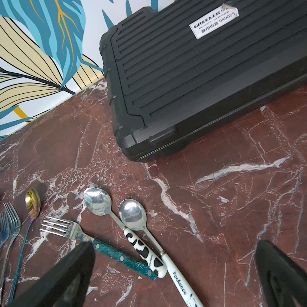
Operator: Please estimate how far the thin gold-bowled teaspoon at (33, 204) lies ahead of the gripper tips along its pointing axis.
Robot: about 7.4in
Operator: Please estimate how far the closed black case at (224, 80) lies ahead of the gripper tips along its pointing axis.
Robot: about 6.6in
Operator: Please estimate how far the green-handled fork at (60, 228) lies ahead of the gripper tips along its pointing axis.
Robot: about 6.0in
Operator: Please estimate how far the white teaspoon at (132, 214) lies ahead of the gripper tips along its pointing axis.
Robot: about 5.0in
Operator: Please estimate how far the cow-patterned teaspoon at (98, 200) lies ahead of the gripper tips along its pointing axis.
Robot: about 6.0in
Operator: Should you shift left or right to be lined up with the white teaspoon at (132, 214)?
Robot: left
